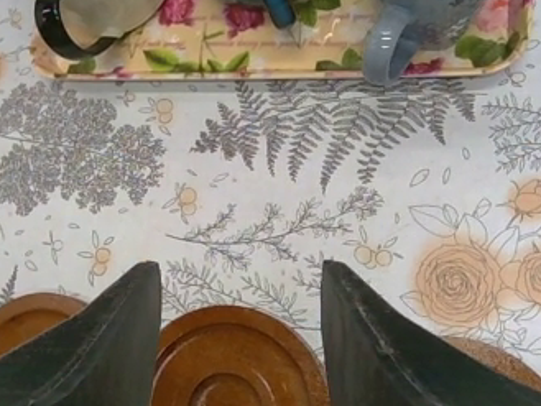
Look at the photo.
Determine whether the surface at (28, 364) or the surface at (316, 336) is closer to the camera. Answer in a sentence.
Of the surface at (28, 364) and the surface at (316, 336), the shallower in depth is the surface at (28, 364).
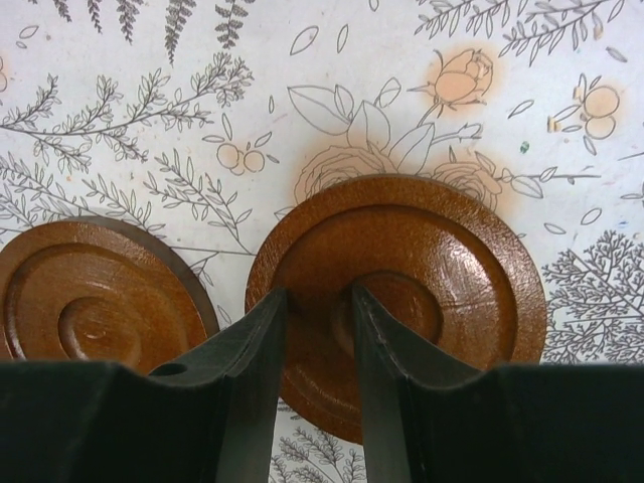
Determine whether the surface at (421, 147) or the surface at (353, 412) is closer to the camera. Answer in a sentence.
Of the surface at (421, 147) and the surface at (353, 412), the shallower in depth is the surface at (421, 147).
